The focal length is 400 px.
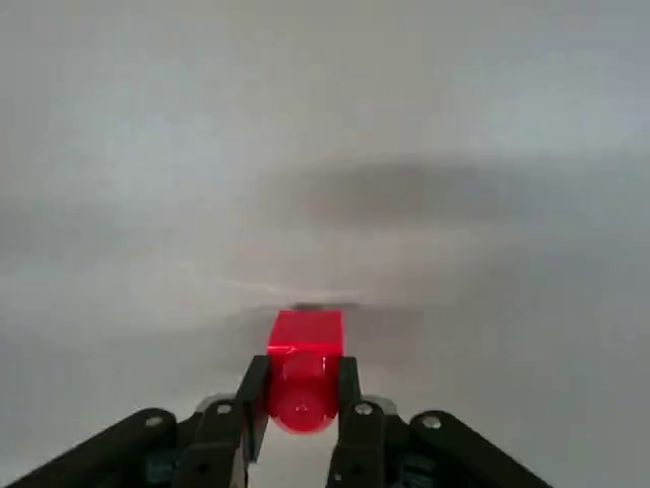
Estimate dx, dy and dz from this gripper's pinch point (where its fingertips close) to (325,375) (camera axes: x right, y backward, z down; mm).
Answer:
(8, 10, -4)

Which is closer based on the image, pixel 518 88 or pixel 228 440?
pixel 228 440

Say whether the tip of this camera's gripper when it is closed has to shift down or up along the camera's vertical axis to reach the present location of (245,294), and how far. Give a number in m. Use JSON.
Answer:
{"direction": "up", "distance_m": 0.027}

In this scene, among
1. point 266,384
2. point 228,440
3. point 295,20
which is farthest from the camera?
point 295,20

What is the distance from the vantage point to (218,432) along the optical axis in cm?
9.7

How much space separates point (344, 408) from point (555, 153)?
16.6cm

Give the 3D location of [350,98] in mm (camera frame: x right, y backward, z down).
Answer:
(12, -188, -73)

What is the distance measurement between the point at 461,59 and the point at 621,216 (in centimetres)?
11.6

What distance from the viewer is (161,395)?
0.706ft

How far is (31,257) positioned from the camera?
200 millimetres

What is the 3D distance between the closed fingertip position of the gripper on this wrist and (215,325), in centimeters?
7.3

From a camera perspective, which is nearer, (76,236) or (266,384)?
(266,384)

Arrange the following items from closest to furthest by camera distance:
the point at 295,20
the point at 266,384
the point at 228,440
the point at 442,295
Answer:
1. the point at 228,440
2. the point at 266,384
3. the point at 295,20
4. the point at 442,295

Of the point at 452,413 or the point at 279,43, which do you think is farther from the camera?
the point at 452,413

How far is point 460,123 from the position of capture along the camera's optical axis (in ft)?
0.629

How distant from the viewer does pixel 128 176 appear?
19.3cm

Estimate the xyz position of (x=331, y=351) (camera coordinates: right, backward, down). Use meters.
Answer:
(0.002, -0.155, 0.040)

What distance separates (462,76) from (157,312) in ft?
0.635

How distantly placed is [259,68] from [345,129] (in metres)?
0.050

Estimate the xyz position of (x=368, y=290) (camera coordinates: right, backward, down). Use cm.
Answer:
(2.2, -20.7, 2.1)

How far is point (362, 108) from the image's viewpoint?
18.9cm

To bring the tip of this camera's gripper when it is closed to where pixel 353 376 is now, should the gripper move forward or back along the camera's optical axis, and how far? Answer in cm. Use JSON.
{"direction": "back", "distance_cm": 2.5}

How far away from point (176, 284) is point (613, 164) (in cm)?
23.1

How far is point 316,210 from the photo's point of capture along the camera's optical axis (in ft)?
0.651

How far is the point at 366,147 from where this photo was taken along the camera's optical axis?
0.193 meters

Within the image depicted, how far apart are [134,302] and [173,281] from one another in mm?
24

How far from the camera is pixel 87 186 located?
0.635 ft
